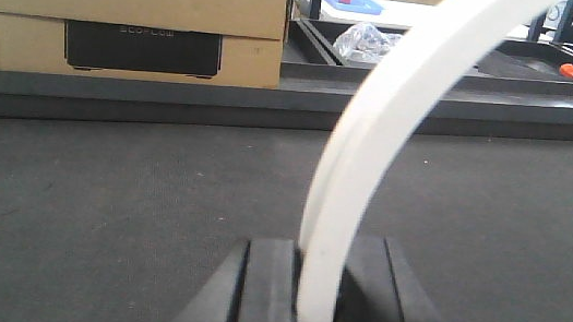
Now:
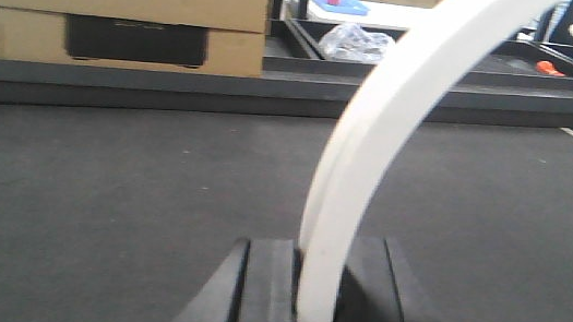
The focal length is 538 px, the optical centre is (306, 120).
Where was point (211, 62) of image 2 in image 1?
[225, 72]
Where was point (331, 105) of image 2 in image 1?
hidden
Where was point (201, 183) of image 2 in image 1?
[216, 211]
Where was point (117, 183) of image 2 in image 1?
[123, 212]
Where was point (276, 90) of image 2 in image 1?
[294, 101]
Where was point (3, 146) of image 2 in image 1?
out of view
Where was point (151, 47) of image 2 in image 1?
[159, 55]
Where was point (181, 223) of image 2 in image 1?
[195, 260]
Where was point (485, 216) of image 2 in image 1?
[529, 247]
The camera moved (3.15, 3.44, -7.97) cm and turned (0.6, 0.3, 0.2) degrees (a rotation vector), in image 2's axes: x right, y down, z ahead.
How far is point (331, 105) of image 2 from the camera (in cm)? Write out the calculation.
Match in image 1: hidden, so can't triangulate
Depth ≈ 108.1 cm
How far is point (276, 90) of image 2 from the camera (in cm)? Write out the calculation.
Match in image 1: (294, 101)
Lens distortion: small
Without the rotation = (294, 101) rotated by (-0.6, -0.3, -0.2) degrees = (291, 107)
Disparity in y = 107 − 90 = 17 px
Pixels from centre = 107 − 120 = -13 px
Depth = (focal length × move down − pixels from centre × move ahead) ÷ disparity = (538 × 3.44 − (-13) × (-7.97)) ÷ 17 = (1850.72 − 103.61) ÷ 17 = 1747.11 ÷ 17 = 102.8 cm
